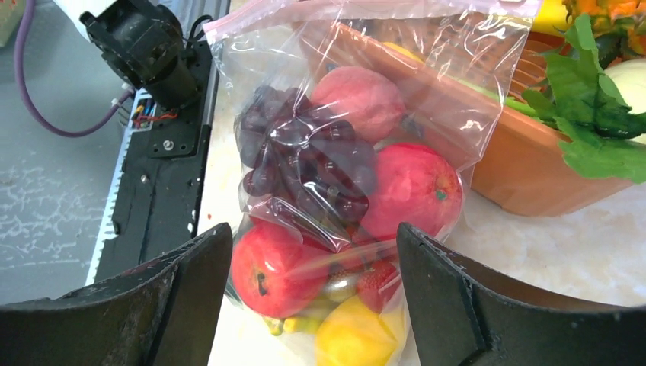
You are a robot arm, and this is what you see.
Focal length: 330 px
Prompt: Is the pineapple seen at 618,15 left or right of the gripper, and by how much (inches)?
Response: 8.8 to the right

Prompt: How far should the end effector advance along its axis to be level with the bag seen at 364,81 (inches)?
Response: 4.9

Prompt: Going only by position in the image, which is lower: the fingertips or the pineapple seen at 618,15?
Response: the fingertips

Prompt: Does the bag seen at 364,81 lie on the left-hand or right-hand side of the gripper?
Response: right

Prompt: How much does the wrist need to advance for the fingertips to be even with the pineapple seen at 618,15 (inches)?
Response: 6.8

